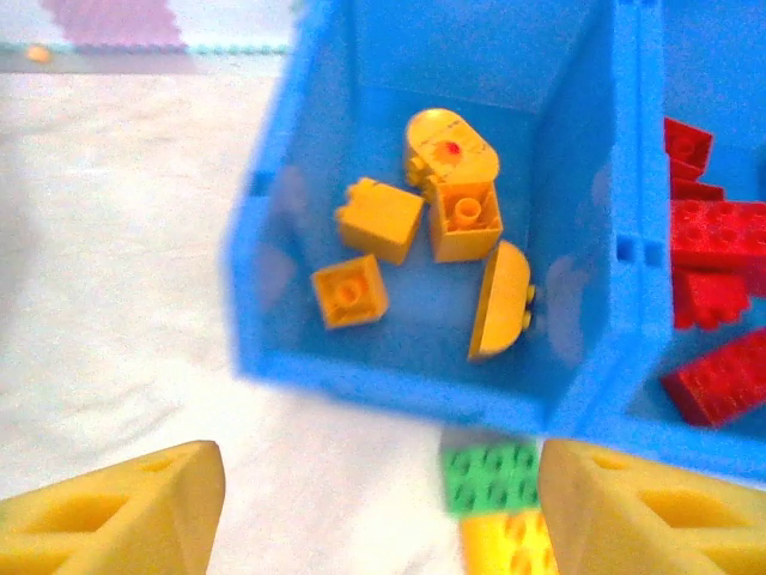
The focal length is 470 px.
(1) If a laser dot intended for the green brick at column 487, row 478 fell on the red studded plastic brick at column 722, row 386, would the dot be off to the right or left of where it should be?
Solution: Right
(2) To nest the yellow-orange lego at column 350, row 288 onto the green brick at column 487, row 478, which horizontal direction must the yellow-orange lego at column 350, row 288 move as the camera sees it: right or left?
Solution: Right
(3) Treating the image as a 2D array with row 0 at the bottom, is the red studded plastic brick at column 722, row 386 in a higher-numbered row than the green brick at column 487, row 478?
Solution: Yes
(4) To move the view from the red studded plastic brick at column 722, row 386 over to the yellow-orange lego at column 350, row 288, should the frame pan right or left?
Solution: Left
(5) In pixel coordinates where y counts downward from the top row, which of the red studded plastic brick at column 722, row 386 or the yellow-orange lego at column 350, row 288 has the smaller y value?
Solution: The yellow-orange lego
